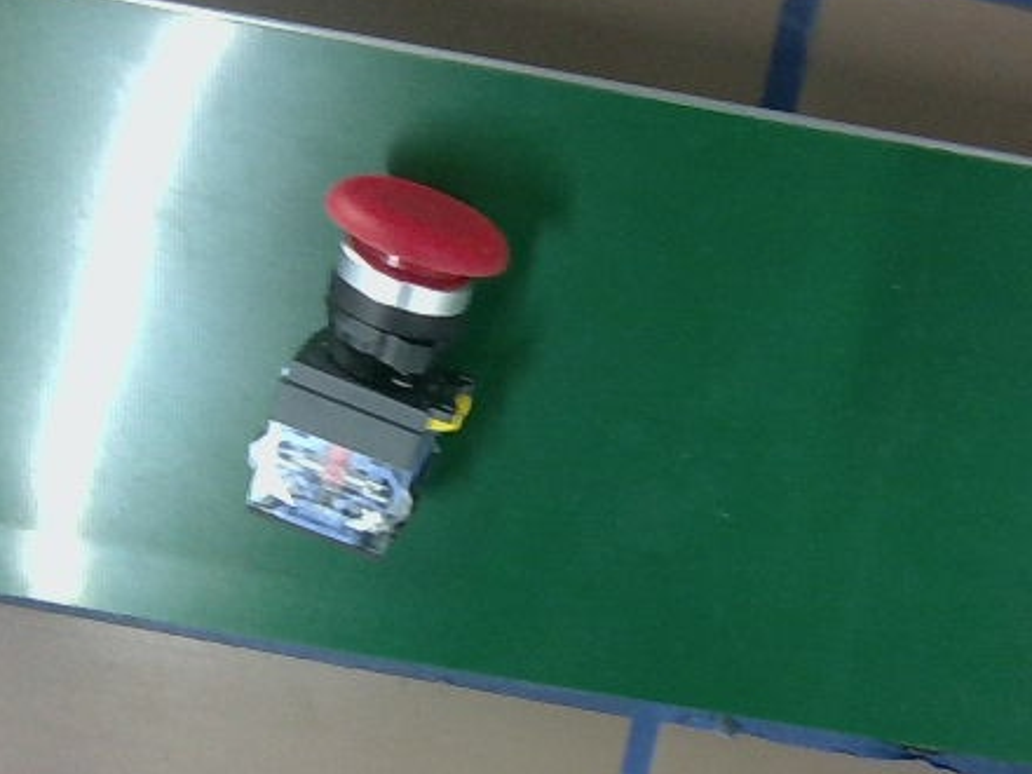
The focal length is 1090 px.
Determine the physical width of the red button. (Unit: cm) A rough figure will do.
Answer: Just about 2 centimeters.
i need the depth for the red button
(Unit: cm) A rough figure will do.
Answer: I'd estimate 23 centimeters.
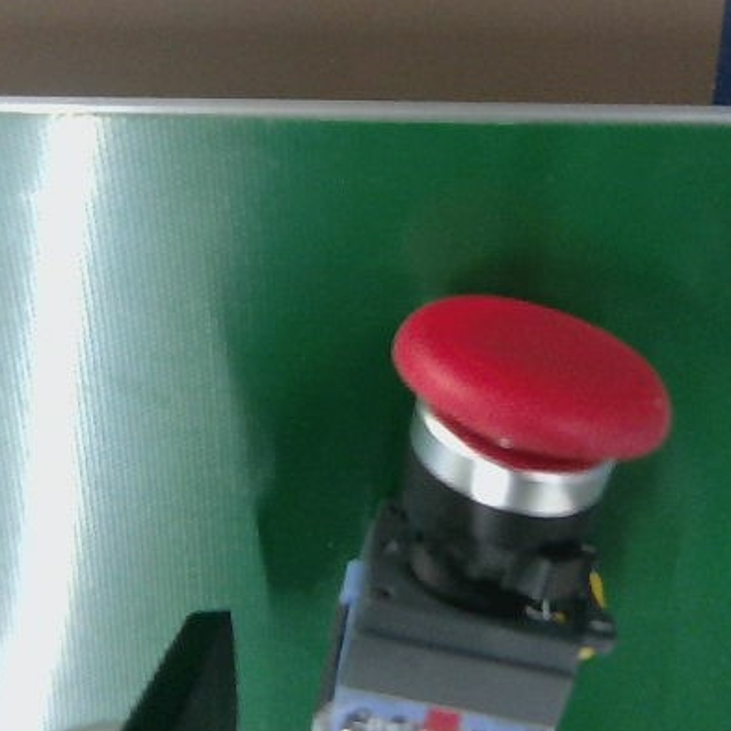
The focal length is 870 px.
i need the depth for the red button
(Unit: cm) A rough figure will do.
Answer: I'd estimate 12 centimeters.
